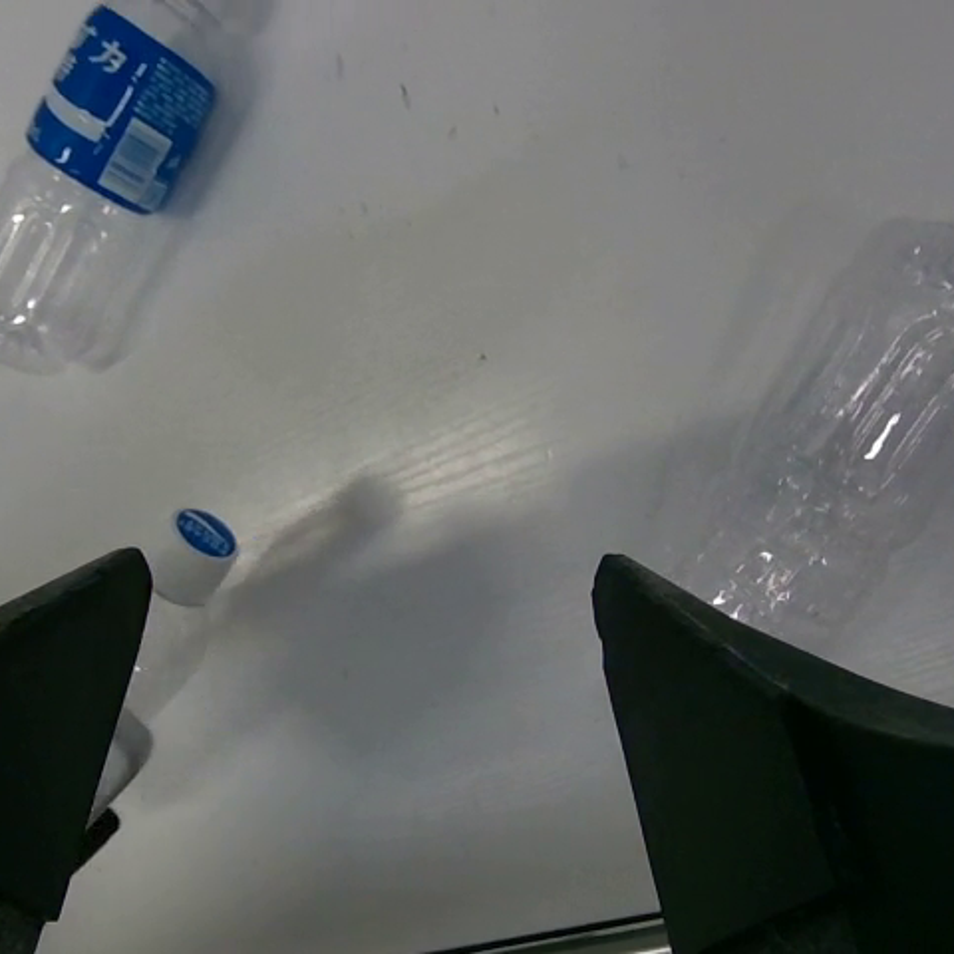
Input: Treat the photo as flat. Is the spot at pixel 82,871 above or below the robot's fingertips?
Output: below
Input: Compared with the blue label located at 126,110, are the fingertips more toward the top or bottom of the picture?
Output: bottom
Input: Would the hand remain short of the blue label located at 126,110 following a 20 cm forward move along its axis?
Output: yep
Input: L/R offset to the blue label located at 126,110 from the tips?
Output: left 11.0 cm
